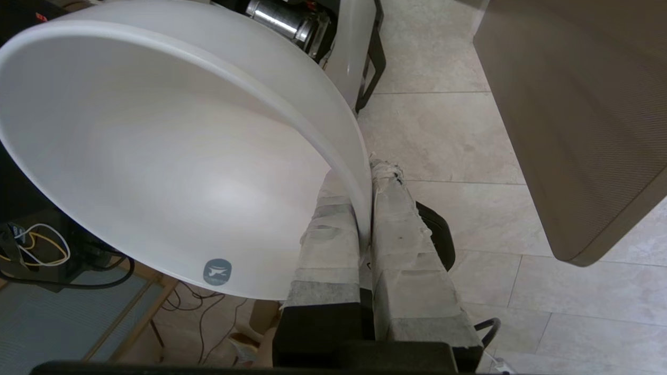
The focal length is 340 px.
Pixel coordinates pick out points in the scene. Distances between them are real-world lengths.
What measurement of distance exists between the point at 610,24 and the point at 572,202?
0.588 ft

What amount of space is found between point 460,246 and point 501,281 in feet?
0.882

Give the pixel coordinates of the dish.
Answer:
[152, 156]

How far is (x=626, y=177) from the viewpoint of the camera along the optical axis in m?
0.245

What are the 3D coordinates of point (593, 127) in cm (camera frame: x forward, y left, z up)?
(30.1, -22.9, 5.3)

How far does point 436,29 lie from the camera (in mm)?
1010

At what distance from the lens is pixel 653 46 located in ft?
0.855

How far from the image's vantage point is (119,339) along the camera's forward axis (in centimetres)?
176.0

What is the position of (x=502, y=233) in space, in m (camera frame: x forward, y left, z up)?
(1.365, -0.674, -0.184)

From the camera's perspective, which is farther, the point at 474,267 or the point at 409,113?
the point at 474,267

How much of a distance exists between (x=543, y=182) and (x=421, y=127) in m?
0.862

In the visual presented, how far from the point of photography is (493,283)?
5.005 ft

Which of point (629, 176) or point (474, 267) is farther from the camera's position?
point (474, 267)

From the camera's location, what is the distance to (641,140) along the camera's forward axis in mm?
243

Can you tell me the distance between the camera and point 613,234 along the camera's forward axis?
0.826 feet

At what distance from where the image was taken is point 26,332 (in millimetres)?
1587

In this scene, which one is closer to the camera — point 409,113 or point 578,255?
point 578,255

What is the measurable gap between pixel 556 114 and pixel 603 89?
0.068 meters
